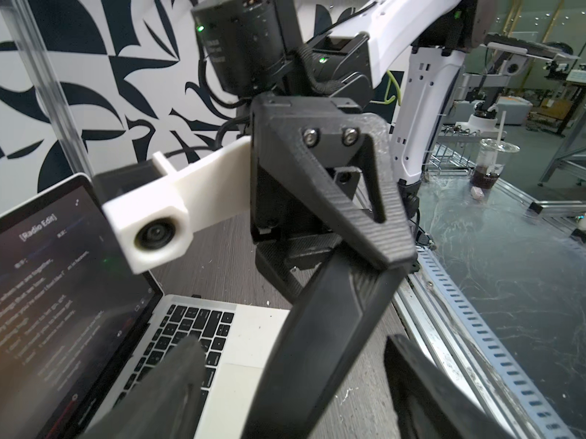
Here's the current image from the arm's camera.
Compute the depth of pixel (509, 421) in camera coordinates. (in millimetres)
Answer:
302 mm
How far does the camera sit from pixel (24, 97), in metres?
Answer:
0.546 m
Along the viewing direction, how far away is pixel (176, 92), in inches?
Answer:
25.4 in
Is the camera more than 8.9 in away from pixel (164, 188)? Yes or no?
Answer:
no
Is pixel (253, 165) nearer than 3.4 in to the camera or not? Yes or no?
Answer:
no
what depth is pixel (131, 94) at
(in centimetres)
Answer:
63.7 cm
